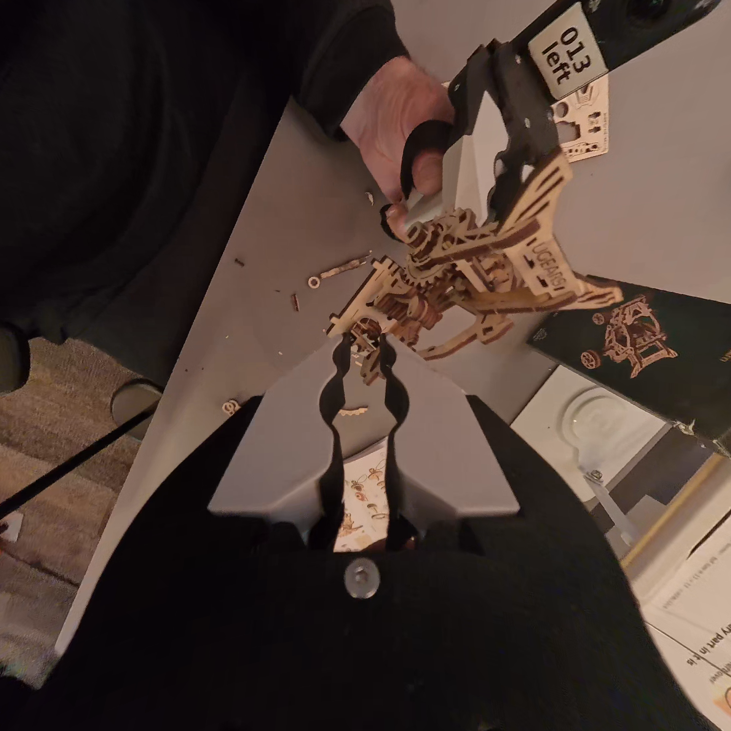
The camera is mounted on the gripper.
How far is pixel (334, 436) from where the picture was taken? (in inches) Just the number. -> 3.1
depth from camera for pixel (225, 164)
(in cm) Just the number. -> 29.6
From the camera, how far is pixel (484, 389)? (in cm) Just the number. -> 37.2
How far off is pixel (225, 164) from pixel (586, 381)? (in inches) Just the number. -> 18.1
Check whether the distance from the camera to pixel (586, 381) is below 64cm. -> Yes.
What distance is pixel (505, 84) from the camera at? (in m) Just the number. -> 0.167
